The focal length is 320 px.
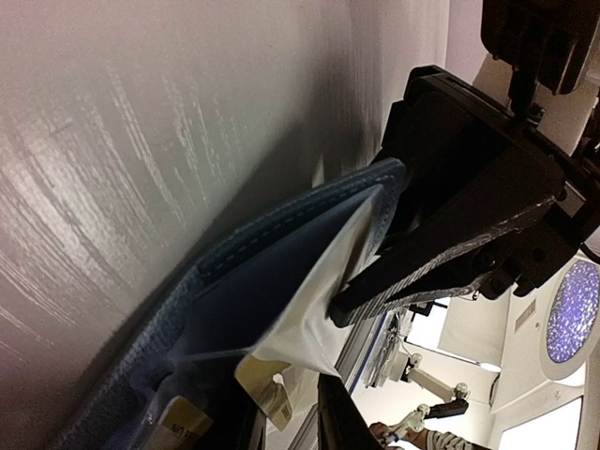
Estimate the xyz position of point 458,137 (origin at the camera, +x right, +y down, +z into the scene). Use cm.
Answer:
(6.2, -3.0, 10.4)

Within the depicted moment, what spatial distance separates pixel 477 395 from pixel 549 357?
178.3 cm

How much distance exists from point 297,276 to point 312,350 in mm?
26

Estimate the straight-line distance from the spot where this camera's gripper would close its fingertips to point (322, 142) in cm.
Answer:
7.8

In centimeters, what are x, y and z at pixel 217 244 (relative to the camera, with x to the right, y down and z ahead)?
(-1.5, 0.5, 6.3)

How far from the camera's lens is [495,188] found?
0.084 m

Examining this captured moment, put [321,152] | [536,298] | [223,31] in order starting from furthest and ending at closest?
[536,298]
[321,152]
[223,31]

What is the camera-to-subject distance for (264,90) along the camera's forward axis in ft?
0.211

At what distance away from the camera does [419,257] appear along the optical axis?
0.081m

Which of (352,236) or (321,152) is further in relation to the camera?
(321,152)

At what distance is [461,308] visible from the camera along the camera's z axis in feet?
15.901

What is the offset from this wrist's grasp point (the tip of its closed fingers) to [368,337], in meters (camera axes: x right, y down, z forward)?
(0.080, 0.068, 0.212)

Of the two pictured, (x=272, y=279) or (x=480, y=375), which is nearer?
(x=272, y=279)

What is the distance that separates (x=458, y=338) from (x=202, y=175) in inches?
226.29

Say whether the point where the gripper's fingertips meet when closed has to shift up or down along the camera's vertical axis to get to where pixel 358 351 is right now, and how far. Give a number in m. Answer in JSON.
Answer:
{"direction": "down", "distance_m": 0.077}

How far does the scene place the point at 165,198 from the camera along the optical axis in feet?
0.161

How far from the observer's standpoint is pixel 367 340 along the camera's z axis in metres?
0.317

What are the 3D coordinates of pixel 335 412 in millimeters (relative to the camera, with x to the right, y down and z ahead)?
(11, 48, 69)

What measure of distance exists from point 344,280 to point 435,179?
0.063 meters

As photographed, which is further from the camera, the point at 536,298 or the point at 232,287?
the point at 536,298

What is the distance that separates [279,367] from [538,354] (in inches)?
181.54

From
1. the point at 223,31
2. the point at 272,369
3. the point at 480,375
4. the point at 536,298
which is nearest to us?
the point at 223,31

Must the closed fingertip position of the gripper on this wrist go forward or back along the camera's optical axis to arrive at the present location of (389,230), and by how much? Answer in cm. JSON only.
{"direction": "forward", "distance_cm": 3.6}

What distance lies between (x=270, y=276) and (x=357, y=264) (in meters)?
0.035

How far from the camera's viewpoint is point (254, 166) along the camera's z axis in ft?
0.227

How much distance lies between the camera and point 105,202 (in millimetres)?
39

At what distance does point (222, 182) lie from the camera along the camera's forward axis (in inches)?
2.41
